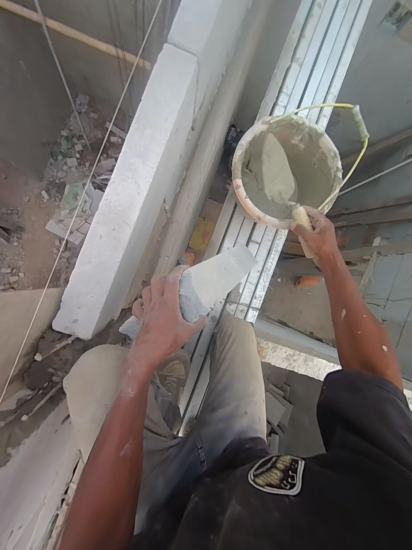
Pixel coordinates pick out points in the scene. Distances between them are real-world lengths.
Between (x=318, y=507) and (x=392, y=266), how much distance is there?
2.362m

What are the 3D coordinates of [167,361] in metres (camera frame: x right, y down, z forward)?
(-0.120, 0.270, 0.674)

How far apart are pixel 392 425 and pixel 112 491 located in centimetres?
32.5

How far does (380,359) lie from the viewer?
32.9 cm

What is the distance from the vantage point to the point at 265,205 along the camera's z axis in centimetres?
70.6

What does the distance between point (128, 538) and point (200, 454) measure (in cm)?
19.3

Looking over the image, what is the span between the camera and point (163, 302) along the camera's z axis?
334 mm

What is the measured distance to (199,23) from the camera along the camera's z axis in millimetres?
436

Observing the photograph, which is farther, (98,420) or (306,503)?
(98,420)

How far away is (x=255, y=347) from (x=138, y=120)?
608 mm

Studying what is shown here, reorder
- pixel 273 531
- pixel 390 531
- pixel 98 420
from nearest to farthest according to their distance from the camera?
pixel 390 531 < pixel 273 531 < pixel 98 420

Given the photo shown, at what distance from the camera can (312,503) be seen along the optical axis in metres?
0.209

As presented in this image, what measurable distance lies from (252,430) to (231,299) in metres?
0.370

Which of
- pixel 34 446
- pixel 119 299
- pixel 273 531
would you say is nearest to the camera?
pixel 273 531

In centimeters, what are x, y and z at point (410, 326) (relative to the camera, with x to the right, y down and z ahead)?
(155.1, 38.9, 164.1)

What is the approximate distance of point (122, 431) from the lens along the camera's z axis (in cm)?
26.3

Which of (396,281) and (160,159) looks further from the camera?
(396,281)

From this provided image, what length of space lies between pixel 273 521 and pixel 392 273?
92.93 inches

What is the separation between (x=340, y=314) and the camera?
0.403 meters

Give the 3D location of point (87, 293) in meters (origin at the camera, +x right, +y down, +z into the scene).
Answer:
(-0.223, 0.035, 0.405)

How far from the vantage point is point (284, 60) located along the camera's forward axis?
76.4 cm

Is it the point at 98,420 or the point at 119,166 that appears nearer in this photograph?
the point at 98,420

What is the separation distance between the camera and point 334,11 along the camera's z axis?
779mm
